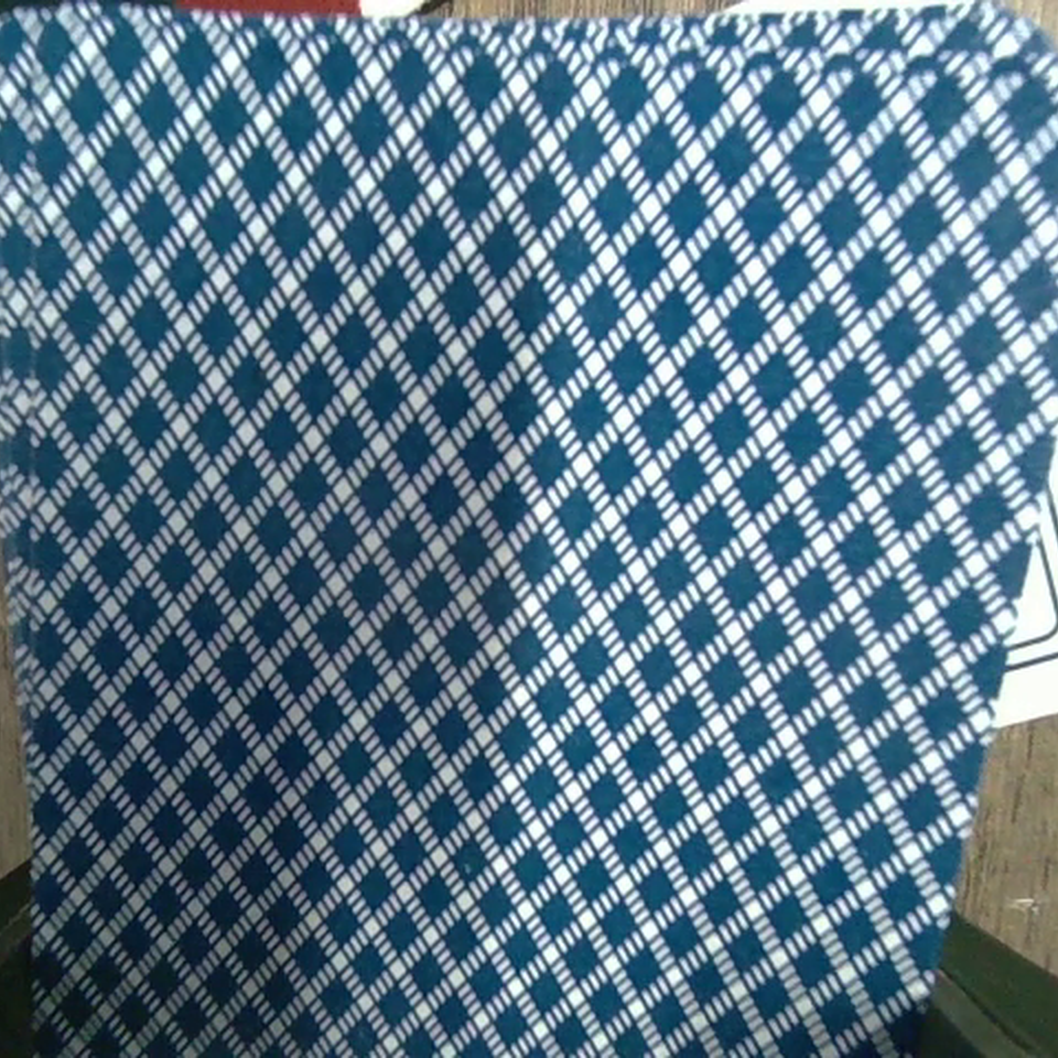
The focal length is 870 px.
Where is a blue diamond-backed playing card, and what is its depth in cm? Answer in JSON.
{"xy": [523, 419], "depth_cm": 5.6}
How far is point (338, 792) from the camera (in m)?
0.062
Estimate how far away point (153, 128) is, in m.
0.054
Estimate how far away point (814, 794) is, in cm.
6.0
